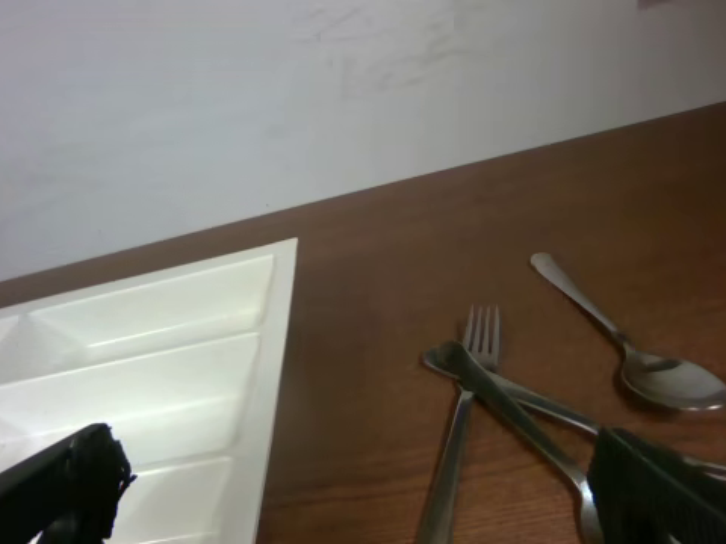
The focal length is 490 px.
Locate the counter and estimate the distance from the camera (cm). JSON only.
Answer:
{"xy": [629, 197], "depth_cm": 45.8}

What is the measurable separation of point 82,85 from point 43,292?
0.256 meters

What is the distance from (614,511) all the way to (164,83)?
0.594m

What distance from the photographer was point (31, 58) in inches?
20.69

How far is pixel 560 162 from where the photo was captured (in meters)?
0.550

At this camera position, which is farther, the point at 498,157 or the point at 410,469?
the point at 498,157

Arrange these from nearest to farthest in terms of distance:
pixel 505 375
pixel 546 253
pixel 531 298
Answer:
1. pixel 505 375
2. pixel 531 298
3. pixel 546 253

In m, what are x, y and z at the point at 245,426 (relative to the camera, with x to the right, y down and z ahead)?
(-0.064, 0.084, 0.266)

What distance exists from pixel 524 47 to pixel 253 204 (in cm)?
37.1

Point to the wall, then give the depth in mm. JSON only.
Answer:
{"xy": [372, 55], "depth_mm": 547}

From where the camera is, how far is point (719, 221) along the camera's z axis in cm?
39.7

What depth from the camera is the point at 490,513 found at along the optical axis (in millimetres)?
247

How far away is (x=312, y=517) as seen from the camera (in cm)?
26.6

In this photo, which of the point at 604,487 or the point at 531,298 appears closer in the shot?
the point at 604,487

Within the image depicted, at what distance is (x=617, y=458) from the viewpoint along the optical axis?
0.086 metres

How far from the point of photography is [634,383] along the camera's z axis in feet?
0.930

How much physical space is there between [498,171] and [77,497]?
551mm

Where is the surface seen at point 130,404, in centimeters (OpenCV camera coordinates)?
(-17.7, 10.1, 36.8)

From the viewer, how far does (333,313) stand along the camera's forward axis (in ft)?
1.364
